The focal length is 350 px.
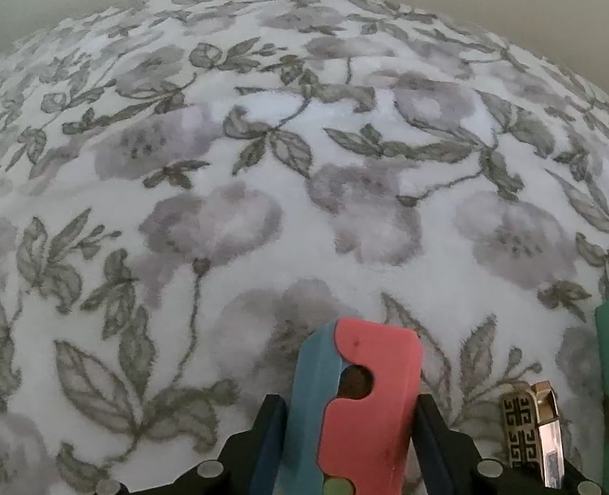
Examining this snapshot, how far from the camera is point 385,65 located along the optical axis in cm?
22.7

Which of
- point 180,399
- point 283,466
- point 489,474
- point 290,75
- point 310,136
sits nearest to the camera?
point 489,474

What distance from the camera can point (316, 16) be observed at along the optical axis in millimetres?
275

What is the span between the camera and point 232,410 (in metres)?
0.121

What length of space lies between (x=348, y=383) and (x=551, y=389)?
8.6cm

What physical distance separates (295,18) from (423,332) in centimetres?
29.1

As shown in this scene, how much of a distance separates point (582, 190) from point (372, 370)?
0.674 feet

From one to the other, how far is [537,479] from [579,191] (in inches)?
7.37

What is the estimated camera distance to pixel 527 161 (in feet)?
0.615

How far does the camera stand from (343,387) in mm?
100

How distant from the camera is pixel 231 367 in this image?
0.424ft

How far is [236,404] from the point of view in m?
0.122

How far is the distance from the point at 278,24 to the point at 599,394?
35.6cm

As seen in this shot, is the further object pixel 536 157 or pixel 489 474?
pixel 536 157

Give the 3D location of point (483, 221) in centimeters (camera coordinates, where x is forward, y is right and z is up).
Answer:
(16.3, 9.2, 1.7)

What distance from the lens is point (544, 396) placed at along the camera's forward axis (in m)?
0.103

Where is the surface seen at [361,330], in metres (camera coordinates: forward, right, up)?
(0.104, 0.018, -0.026)

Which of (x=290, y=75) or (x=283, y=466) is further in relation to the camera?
(x=290, y=75)

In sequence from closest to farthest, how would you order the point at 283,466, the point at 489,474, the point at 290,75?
the point at 489,474
the point at 283,466
the point at 290,75

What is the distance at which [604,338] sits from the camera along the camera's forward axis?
0.414 ft

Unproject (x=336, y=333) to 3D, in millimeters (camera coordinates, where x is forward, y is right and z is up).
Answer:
(105, 10, -26)

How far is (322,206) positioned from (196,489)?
131mm

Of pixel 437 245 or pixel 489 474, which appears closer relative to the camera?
pixel 489 474
